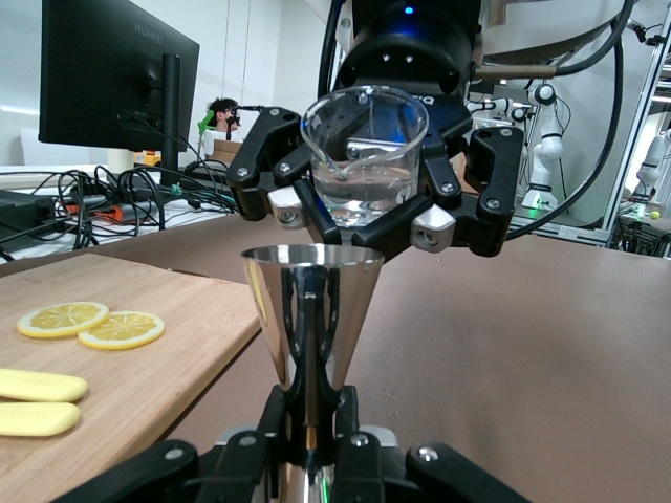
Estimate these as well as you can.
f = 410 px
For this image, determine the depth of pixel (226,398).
28.0 centimeters from the camera.
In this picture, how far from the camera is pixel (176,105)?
99.2 centimeters or so.
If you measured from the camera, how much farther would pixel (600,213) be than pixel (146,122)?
Depth difference is 90.6 centimeters.
